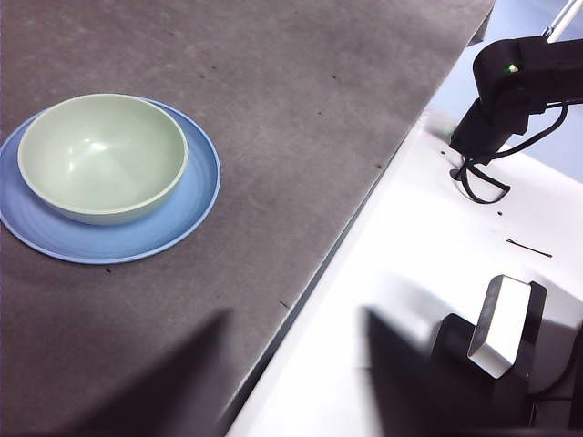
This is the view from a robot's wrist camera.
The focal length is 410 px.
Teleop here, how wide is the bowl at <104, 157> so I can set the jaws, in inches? It measures about 5.2 in.
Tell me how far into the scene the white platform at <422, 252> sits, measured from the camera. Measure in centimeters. Close to 45.0 cm.
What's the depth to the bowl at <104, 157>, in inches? Roughly 16.9 in.
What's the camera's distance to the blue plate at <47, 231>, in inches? About 14.6 in.
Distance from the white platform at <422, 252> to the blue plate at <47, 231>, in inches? About 14.5 in, straight-line.
